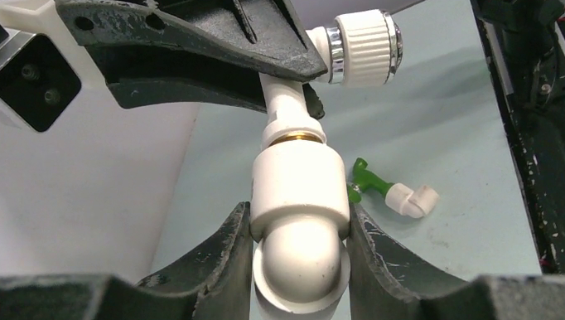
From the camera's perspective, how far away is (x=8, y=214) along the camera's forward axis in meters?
0.614

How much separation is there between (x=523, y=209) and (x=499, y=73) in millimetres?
228

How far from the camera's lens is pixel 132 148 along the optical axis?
2.723 feet

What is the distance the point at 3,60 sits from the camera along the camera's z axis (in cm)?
18.3

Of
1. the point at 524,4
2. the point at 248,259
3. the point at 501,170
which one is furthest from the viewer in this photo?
the point at 501,170

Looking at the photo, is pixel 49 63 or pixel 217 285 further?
pixel 49 63

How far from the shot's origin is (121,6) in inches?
6.48

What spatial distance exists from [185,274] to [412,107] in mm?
571

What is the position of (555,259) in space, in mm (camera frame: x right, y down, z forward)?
(300, 109, 362)

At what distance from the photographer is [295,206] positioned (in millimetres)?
116

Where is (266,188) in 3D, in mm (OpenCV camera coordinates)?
(-5, 10, 124)

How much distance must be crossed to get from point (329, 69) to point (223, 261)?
111mm

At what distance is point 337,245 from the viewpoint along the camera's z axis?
11.7cm

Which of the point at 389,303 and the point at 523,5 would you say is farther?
the point at 523,5

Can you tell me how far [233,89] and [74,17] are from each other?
0.076 meters

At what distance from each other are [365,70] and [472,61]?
0.492m

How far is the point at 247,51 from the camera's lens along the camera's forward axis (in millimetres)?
163

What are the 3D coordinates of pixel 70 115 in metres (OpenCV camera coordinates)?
(-0.418, -0.087, 0.738)

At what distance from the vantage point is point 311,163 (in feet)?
0.416

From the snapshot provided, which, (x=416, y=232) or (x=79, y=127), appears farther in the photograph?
(x=79, y=127)

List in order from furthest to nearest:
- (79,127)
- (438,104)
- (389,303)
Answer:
(79,127)
(438,104)
(389,303)

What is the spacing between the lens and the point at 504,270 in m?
0.388

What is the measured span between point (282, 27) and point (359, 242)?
11.3 cm
